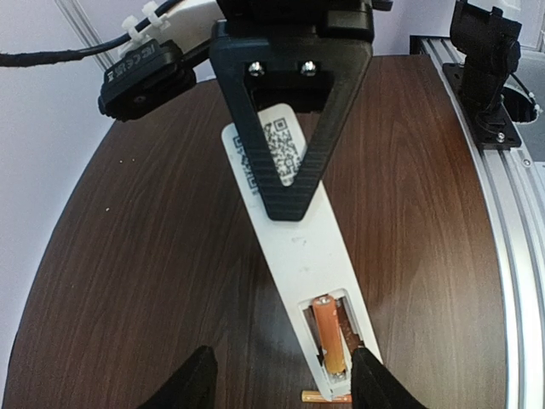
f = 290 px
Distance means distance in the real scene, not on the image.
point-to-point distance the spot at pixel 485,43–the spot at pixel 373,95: 19.0 cm
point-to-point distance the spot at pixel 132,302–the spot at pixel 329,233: 29.7 cm
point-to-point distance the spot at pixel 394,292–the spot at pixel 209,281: 19.2 cm
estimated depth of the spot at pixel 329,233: 12.2 cm
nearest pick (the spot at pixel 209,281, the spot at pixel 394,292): the spot at pixel 394,292
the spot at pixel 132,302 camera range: 31.2 cm
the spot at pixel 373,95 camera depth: 39.3 cm
